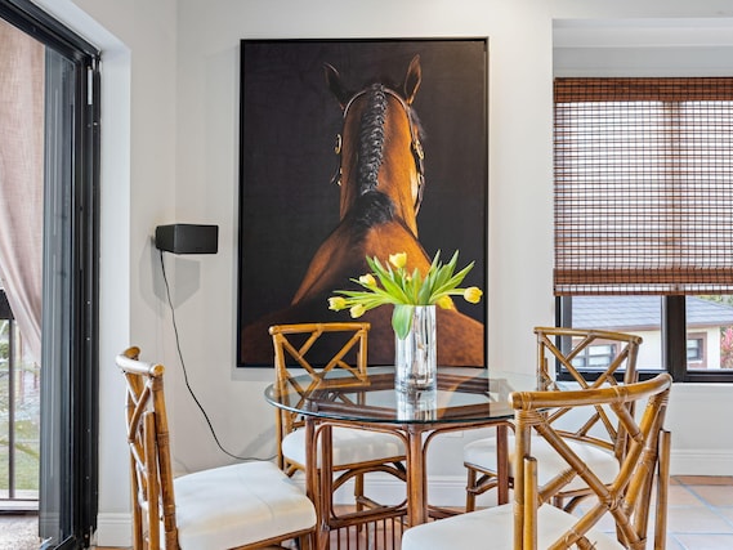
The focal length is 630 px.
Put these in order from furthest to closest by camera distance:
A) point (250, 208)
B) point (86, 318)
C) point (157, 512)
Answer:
point (250, 208) → point (86, 318) → point (157, 512)

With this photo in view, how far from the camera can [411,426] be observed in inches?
70.9

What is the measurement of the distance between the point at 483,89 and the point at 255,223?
1.29 meters

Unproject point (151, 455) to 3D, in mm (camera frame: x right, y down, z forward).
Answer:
(-554, 465, 1642)

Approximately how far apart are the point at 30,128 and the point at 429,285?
152cm

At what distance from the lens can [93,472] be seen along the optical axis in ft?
8.72

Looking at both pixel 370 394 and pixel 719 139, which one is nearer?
pixel 370 394

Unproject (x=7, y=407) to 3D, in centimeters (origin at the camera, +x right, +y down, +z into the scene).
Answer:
(-121, 45, 217)

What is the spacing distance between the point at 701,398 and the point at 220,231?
2749 mm

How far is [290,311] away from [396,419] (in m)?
1.45

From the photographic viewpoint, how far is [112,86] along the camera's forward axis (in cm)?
268

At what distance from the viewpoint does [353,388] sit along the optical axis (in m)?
2.22

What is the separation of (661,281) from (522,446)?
247cm

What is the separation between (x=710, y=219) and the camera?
3425 millimetres

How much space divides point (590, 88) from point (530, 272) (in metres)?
1.18

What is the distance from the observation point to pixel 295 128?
3.12m

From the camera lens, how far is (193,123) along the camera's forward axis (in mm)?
3162

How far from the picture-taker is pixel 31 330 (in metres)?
2.30

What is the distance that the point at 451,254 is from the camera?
3.07 m

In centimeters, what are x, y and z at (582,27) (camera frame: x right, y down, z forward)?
(111, -127, 323)

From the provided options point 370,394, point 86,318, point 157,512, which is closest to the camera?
point 157,512

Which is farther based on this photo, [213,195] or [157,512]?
[213,195]

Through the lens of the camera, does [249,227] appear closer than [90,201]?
No
